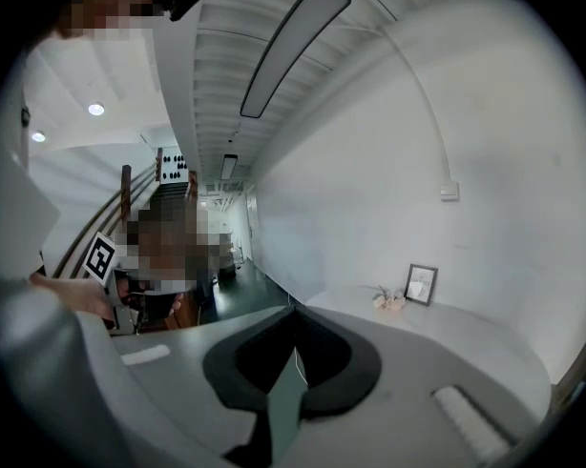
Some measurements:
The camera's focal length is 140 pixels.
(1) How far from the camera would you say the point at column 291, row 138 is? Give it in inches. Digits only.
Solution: 63.7
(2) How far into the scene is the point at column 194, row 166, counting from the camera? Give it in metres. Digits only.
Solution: 2.261
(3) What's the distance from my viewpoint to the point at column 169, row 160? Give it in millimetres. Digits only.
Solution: 4738
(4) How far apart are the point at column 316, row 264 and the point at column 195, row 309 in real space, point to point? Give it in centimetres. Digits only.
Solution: 170.2
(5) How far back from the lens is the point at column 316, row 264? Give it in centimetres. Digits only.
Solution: 150.2
